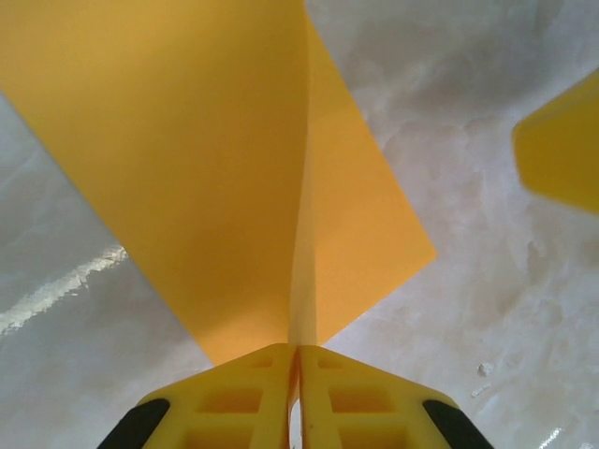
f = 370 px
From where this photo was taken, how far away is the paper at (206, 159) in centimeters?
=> 12.2
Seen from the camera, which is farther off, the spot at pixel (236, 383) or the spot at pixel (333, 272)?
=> spot at pixel (333, 272)
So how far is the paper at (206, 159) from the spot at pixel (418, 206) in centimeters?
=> 8.5
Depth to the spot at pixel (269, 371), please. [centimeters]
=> 7.5
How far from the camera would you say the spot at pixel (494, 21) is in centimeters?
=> 15.3
